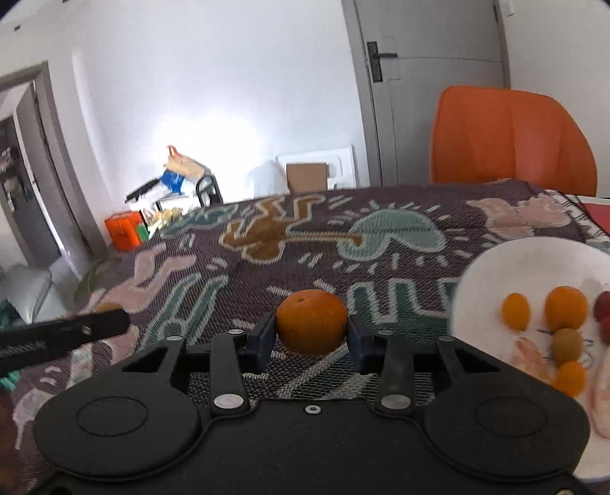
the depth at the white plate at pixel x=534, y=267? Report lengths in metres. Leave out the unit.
0.18
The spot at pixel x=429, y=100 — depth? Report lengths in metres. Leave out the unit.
1.28
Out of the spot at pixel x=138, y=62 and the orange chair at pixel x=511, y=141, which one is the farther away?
spot at pixel x=138, y=62
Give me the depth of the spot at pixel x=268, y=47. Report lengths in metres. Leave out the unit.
1.28
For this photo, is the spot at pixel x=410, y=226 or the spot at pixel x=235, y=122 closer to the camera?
spot at pixel x=410, y=226
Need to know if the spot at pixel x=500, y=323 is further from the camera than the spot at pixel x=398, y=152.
no
